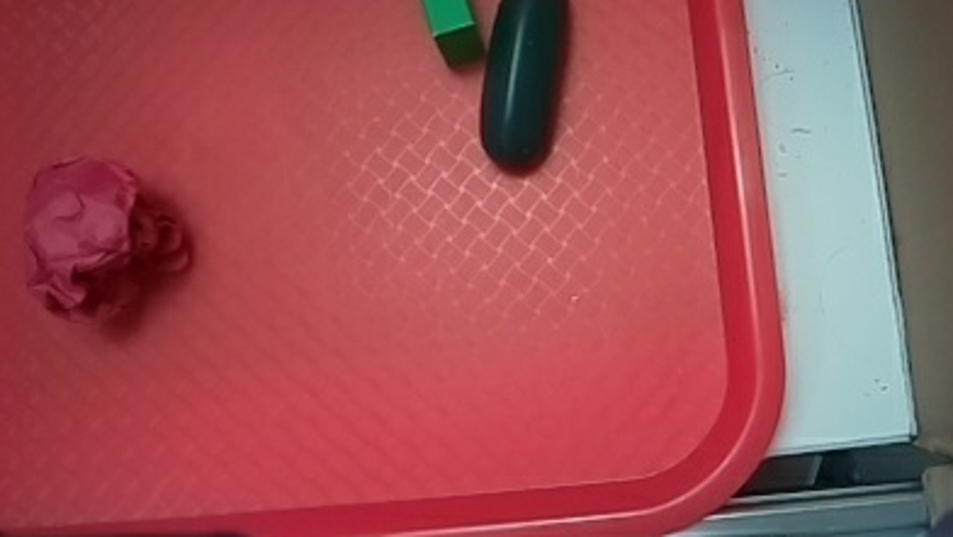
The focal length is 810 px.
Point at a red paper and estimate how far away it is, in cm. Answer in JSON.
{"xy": [91, 241], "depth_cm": 26.7}
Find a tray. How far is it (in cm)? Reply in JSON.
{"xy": [572, 334], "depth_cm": 29.3}
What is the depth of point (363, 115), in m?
0.301
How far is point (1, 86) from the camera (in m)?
0.305
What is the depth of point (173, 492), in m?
0.289
